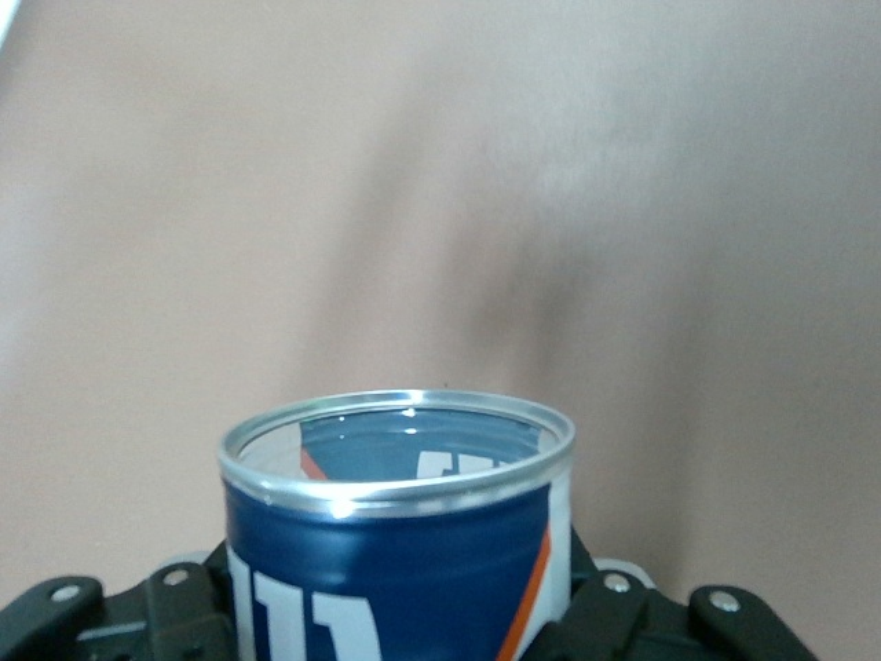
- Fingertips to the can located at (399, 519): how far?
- Estimated at 77 mm.
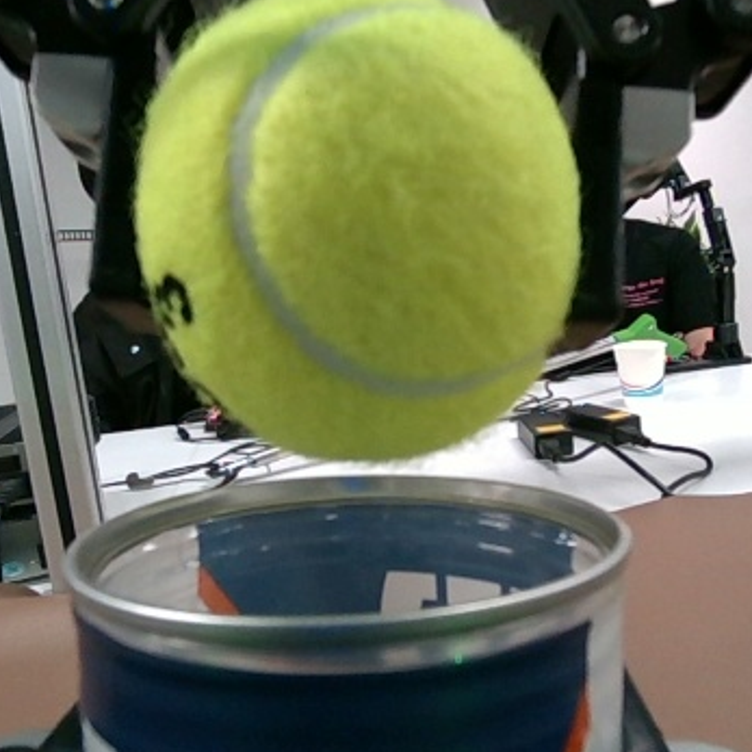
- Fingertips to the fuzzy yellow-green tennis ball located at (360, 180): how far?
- Estimated at 105 mm.
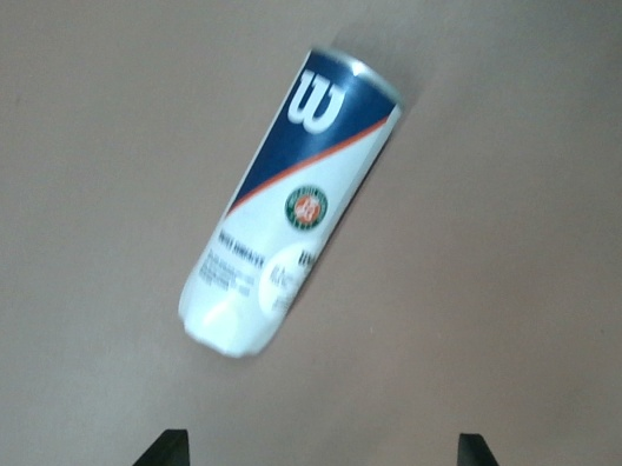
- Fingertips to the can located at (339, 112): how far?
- Estimated at 209 mm.
